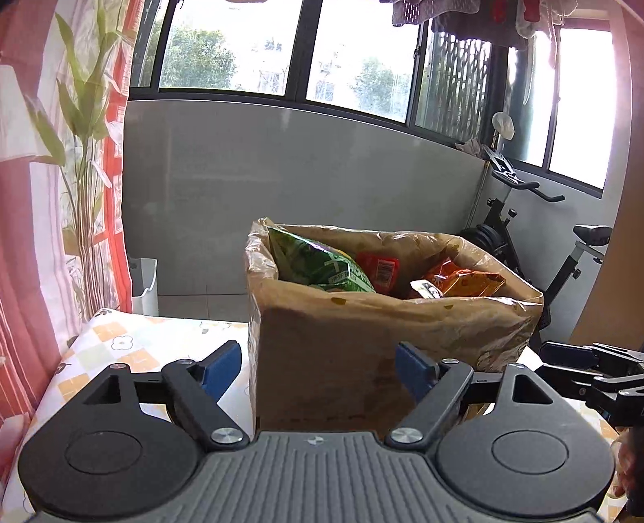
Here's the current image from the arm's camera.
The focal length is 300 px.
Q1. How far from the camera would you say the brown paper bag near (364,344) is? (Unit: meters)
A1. Around 0.227 m.

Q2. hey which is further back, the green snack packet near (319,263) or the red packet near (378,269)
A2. The red packet.

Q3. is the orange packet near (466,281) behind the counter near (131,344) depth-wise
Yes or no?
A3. No.

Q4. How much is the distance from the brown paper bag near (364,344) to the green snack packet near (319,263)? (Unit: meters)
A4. Around 0.102 m.

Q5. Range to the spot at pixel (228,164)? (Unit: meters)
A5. Around 1.346 m.

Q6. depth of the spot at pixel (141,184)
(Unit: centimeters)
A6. Around 121.4 cm.

